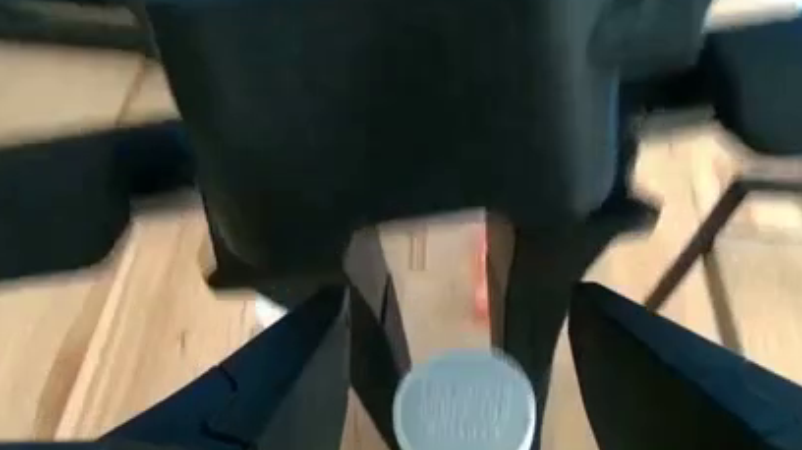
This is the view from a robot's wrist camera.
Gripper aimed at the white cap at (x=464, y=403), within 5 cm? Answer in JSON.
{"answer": true}

